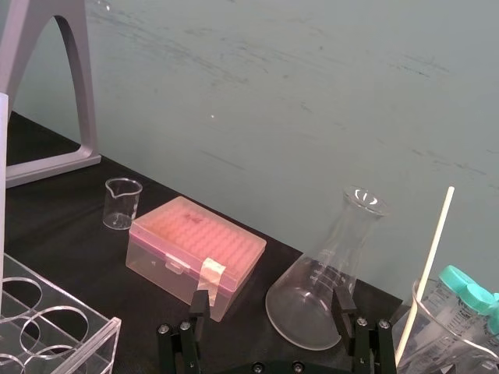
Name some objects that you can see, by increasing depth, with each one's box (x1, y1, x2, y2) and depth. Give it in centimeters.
1. large glass beaker: [397, 280, 499, 374], 22.9 cm
2. small glass beaker: [397, 280, 499, 374], 23.1 cm
3. pink pipette tip box: [126, 197, 266, 321], 28.2 cm
4. glass Erlenmeyer flask: [266, 187, 387, 351], 29.1 cm
5. gray plastic stand: [0, 0, 101, 188], 29.4 cm
6. small glass beaker: [103, 178, 143, 230], 32.8 cm

